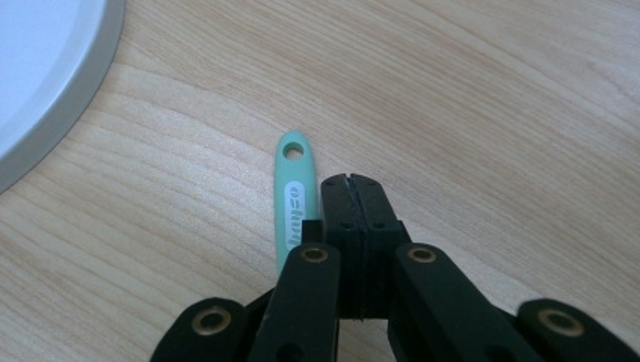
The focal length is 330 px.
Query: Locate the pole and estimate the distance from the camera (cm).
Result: The camera can't see the pole from here.
